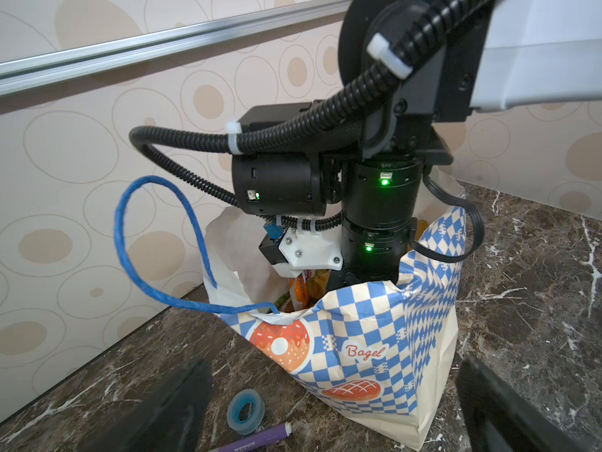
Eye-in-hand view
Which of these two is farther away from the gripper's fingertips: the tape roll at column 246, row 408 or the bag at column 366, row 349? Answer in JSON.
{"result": "tape roll"}
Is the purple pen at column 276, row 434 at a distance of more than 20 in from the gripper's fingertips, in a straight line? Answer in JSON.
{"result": false}
